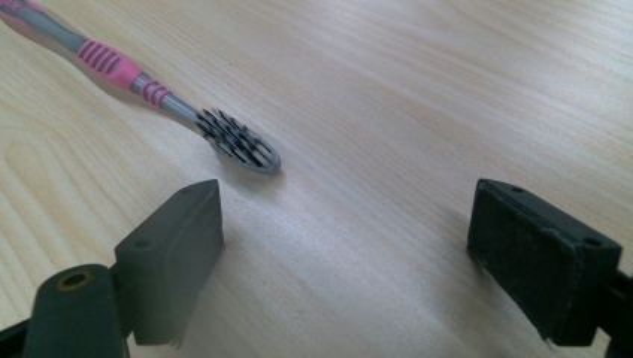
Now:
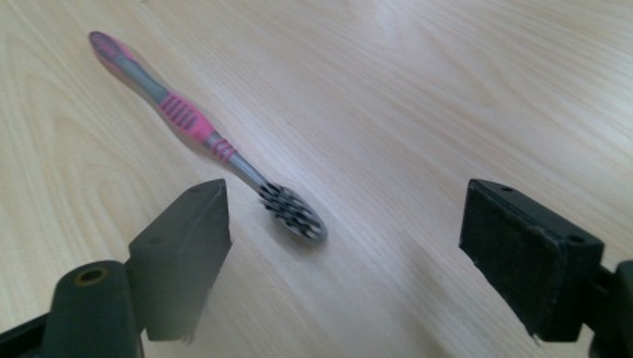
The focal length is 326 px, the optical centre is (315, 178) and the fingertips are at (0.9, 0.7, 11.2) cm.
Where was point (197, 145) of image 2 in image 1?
[123, 90]
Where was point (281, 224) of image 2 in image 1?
[224, 151]
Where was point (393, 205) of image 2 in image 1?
[352, 129]
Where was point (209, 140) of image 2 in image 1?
[137, 82]
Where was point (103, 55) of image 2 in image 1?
[6, 11]
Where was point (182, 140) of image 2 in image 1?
[107, 90]
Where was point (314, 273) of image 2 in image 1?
[270, 208]
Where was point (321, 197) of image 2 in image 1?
[271, 130]
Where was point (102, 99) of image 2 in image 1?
[7, 58]
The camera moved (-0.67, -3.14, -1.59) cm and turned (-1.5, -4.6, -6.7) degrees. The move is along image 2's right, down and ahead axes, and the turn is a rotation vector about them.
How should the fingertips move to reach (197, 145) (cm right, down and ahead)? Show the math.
Same point in image 1: (123, 90)
Lens distortion: small
Corrected for the turn = (123, 90) rotated by (1.5, 4.6, 6.7) degrees = (167, 65)
Disparity in y = 65 - 145 = -80 px
Pixels from centre = 65 - 178 = -113 px
Depth = (focal length × move down - pixels from centre × move ahead) / disparity = (326 × (-3.14) - (-113) × (-1.59)) / (-80) = (-1023.64 - 179.67) / (-80) = -1203.31 / (-80) = 15.0 cm
Right of the camera = (x - centre x) × depth / focal length = (197 - 315) × 15.0 / 326 = -5.4 cm
Down from the camera = (y - centre y) × depth / focal length = (145 - 178) × 15.0 / 326 = -1.5 cm
Offset = (right, down, depth) - fingertips = (-5.4, -1.5, 15.0) - (0.9, 0.7, 11.2) = (-6.3, -2.2, 3.8) cm
Would closing now pinch that exact spot? no
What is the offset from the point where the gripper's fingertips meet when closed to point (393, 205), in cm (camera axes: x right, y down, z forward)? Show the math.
Same point in image 1: (352, 129)
Lens distortion: small
Corrected for the turn = (352, 129) rotated by (1.5, 4.6, 6.7) degrees = (385, 126)
Disparity in y = 126 - 205 = -79 px
Pixels from centre = 126 - 178 = -52 px
Depth = (focal length × move down - pixels from centre × move ahead) / disparity = (326 × (-3.14) - (-52) × (-1.59)) / (-79) = (-1023.64 - 82.68) / (-79) = -1106.32 / (-79) = 14.0 cm
Right of the camera = (x - centre x) × depth / focal length = (393 - 315) × 14.0 / 326 = 3.3 cm
Down from the camera = (y - centre y) × depth / focal length = (205 - 178) × 14.0 / 326 = 1.2 cm
Offset = (right, down, depth) - fingertips = (3.3, 1.2, 14.0) - (0.9, 0.7, 11.2) = (2.4, 0.5, 2.8) cm
Would closing now pinch that exact spot? no
